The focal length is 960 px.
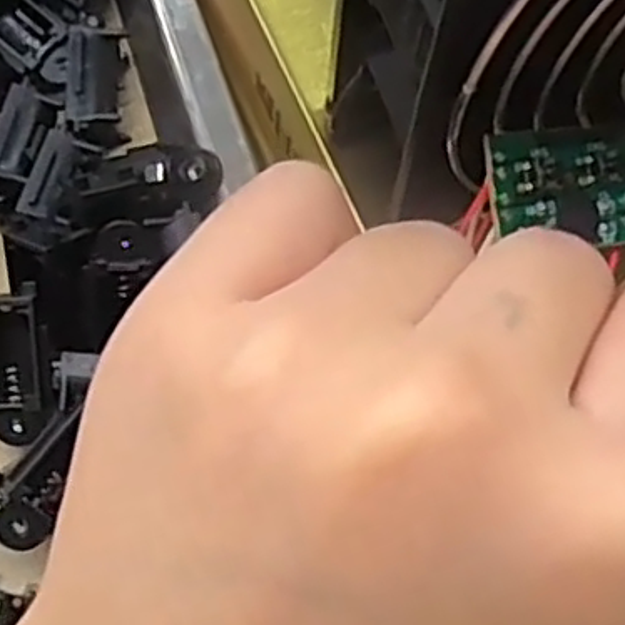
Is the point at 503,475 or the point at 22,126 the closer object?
the point at 503,475

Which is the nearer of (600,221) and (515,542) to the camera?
(515,542)

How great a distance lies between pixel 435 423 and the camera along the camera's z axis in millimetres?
94

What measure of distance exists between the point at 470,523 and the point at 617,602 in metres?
0.016

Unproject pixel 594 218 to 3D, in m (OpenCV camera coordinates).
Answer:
(0.044, -0.015, 0.156)

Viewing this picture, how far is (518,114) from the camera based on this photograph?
0.149m

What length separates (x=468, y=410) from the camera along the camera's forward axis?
9.5 cm

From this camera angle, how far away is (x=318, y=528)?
0.322ft

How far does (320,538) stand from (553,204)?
7.6 centimetres

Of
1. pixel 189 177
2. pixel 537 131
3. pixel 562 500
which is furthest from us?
pixel 189 177

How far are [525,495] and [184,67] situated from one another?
18.0 cm

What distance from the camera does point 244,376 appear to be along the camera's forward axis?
0.105 meters

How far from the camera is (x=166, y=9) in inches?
9.95

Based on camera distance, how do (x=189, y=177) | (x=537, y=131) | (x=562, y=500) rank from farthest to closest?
(x=189, y=177) → (x=537, y=131) → (x=562, y=500)

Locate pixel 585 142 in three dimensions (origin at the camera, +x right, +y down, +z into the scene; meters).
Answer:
(0.043, -0.027, 0.155)

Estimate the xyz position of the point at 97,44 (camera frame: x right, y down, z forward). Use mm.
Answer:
(-56, -70, 250)

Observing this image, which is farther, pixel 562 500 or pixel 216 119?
pixel 216 119

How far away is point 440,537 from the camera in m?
0.095

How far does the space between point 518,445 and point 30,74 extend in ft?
0.635

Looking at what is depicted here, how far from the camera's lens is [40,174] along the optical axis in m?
0.235

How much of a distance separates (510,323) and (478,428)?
0.019 meters

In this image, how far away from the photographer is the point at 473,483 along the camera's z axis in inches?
3.69
